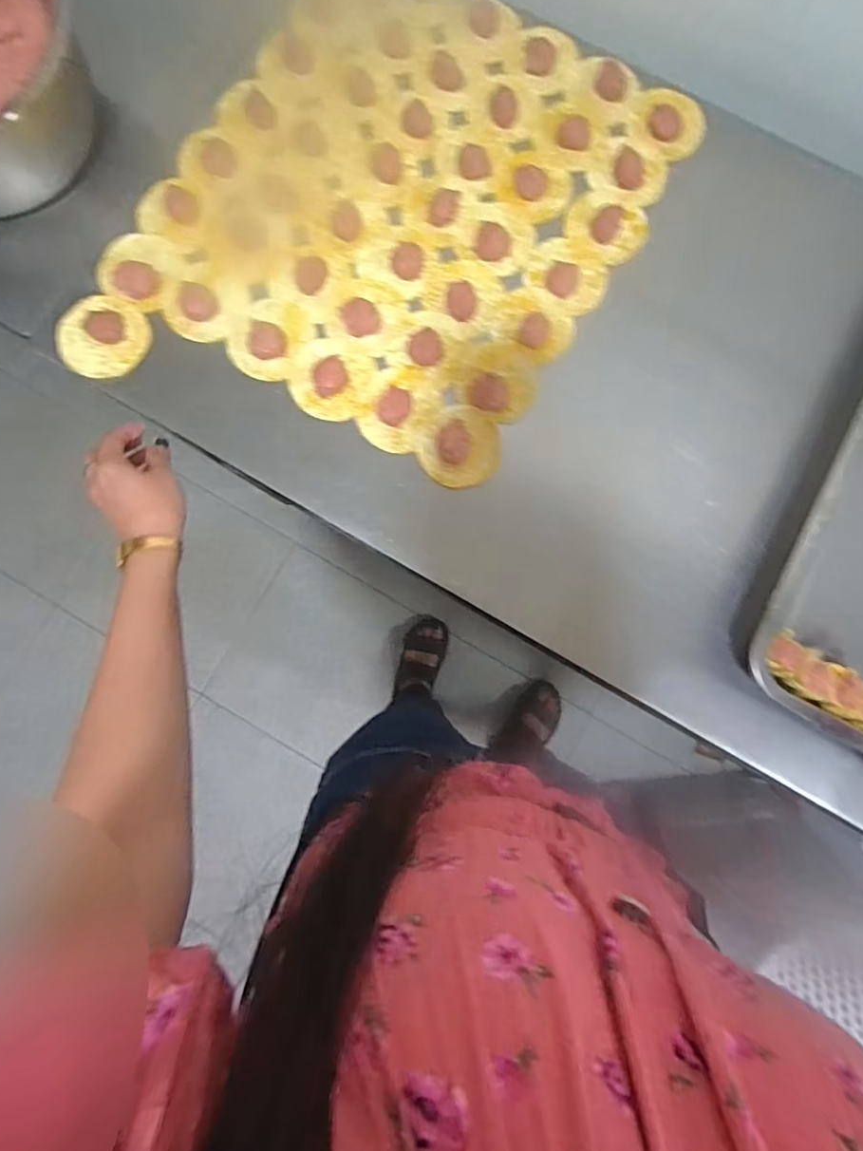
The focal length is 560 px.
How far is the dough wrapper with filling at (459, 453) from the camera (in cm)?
53.5
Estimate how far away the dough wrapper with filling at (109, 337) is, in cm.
54.6
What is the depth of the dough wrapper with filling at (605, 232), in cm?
58.4
